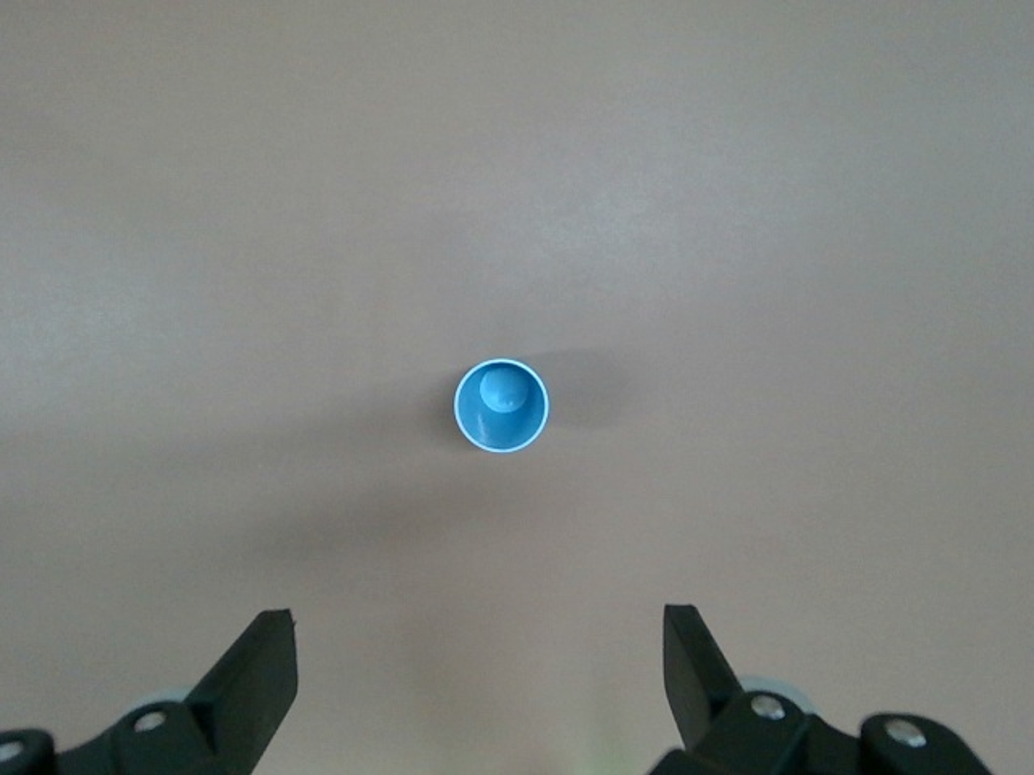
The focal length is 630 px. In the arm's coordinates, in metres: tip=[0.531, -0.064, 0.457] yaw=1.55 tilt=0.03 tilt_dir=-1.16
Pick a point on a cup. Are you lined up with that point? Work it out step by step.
Cup: pixel (501, 404)
Spot straight below the gripper: (517, 392)
Gap right in the image ~ -0.016 m
Gap up in the image ~ -0.011 m
Image right, in the arm's axes = (cos(yaw), sin(yaw)) = (cos(1.55), sin(1.55)) = (0.021, 1.000)
Image up, in the arm's axes = (-sin(yaw), cos(yaw)) = (-1.000, 0.021)
Move = gap right * image right + gap up * image up = -0.016 * (0.021, 1.000) + (-0.011) * (-1.000, 0.021) = (0.011, -0.016) m
Goal = tip + move = (0.531, -0.064) + (0.011, -0.016) = (0.542, -0.080) m
Length of the move = sqrt(0.011**2 + (-0.016)**2) = 0.019 m
Lined up (within 0.02 m)? 0.019 < 0.02, so yes
